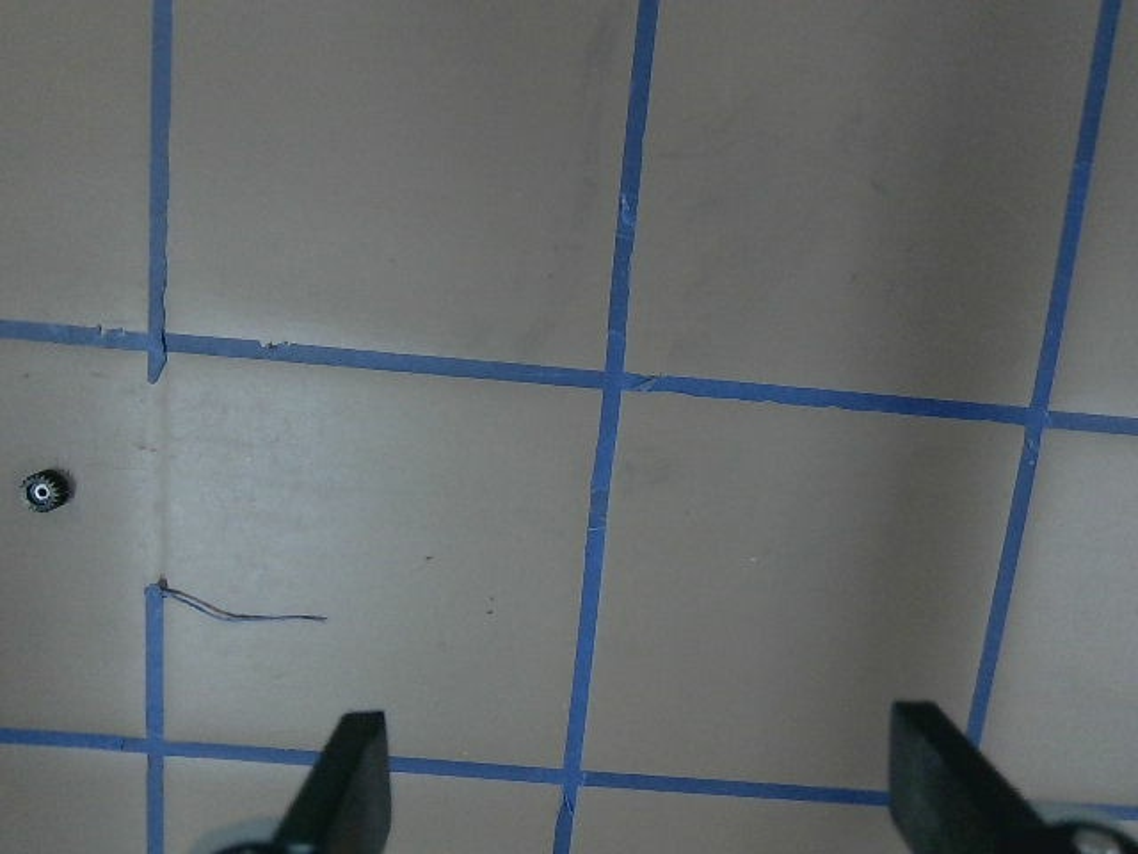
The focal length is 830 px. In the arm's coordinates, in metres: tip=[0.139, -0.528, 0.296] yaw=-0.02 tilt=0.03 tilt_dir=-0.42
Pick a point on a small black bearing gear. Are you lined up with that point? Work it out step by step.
Small black bearing gear: pixel (45, 488)
Going straight down, the gripper lands at: (584, 471)
Error right in the image ≈ -0.293 m
Error up in the image ≈ 0.000 m
Image right, in the arm's axes = (cos(yaw), sin(yaw)) = (cos(-0.02), sin(-0.02)) = (1.000, -0.020)
Image up, in the arm's axes = (-sin(yaw), cos(yaw)) = (0.020, 1.000)
Move = error right · image right + error up · image up = -0.293 · (1.000, -0.020) + 0.000 · (0.020, 1.000) = (-0.293, 0.006) m
New position = tip + move = (0.139, -0.528) + (-0.293, 0.006) = (-0.154, -0.522) m
Length of the move = √((-0.293)² + 0.006²) = 0.293 m
Lined up (within 0.02 m)? 0.293 ≥ 0.02, so no
